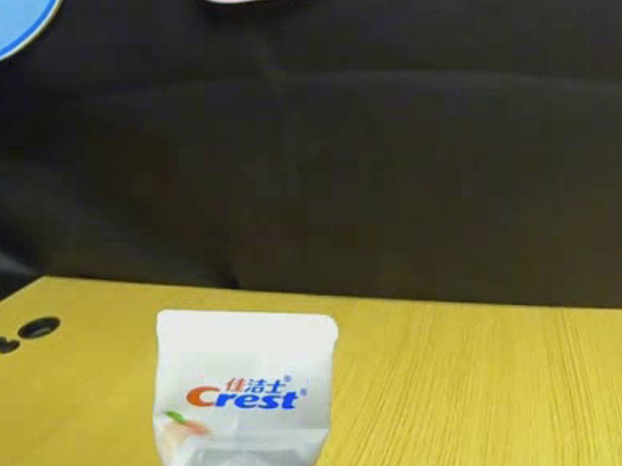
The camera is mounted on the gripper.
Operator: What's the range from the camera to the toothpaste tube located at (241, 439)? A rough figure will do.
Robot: 120 mm
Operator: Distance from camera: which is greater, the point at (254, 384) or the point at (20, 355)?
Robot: the point at (20, 355)
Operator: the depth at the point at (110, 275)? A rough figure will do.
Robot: 621 mm
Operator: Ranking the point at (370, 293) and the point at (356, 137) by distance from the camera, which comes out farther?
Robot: the point at (370, 293)
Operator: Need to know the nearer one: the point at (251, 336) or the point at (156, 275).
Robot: the point at (251, 336)
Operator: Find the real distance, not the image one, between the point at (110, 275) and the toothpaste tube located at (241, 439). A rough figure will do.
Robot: 554 mm
